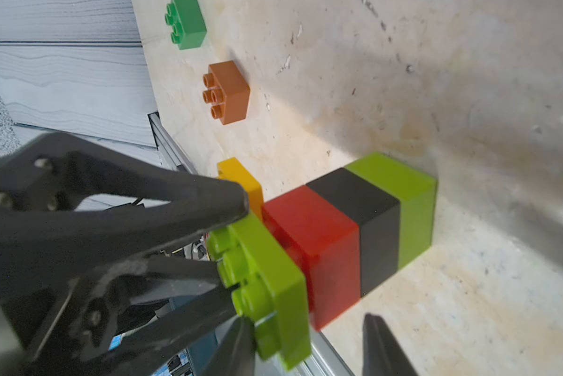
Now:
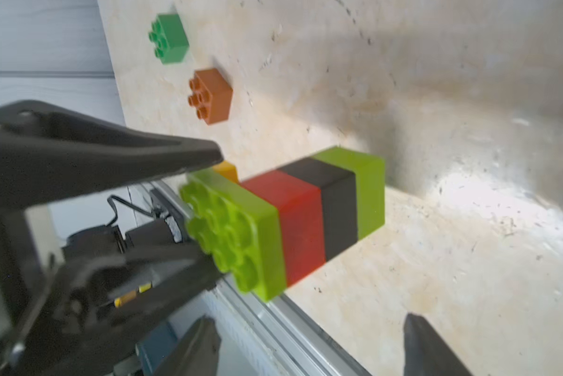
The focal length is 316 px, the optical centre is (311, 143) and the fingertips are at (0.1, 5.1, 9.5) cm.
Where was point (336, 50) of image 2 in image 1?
[365, 70]
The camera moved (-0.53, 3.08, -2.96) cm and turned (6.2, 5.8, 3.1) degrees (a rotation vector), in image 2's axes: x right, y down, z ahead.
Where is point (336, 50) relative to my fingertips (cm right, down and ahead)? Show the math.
In image 1: (365, 70)
Lens distortion: small
With the camera's turn undone = (365, 70) rotated by (-6.2, -5.8, -3.1) degrees = (329, 104)
Disparity in y = 104 − 50 = 54 px
Pixels from centre = 104 − 143 = -39 px
Depth = (focal length × move down − pixels from centre × move ahead) ÷ disparity = (316 × 3.08 − (-39) × (-2.96)) ÷ 54 = (973.28 − 115.44) ÷ 54 = 857.84 ÷ 54 = 15.9 cm
Right of the camera ≈ 1.3 cm
Down from the camera ≈ -4.4 cm
From the fingertips = (right, down, depth) − fingertips = (1.3, -4.4, 15.9) − (0.1, 5.1, 9.5) = (1.2, -9.5, 6.4) cm
Between the fingers? no
